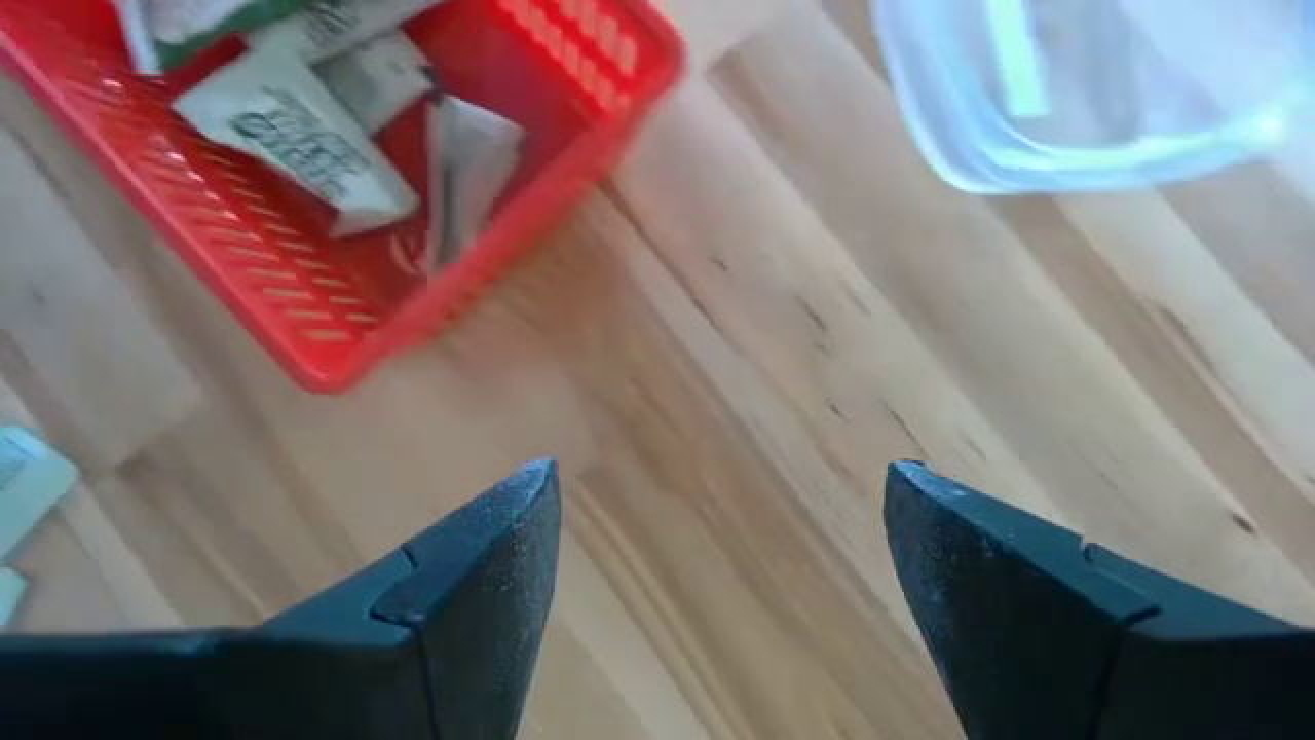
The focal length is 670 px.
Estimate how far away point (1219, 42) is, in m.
0.205
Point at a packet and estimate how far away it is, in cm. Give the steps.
Pixel: (261, 105)
Edge pixels: (222, 69), (379, 226)
Size in pixels = √((379 - 222)² + (226 - 69)²) = 222 px
Real size ≈ 6.0 cm
Depth = focal length · real size / size in pixels = 670 · 6.0 / 222 = 18.1 cm
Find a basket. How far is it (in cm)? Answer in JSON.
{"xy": [564, 62], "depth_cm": 19.5}
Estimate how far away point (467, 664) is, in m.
0.069
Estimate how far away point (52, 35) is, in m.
0.167
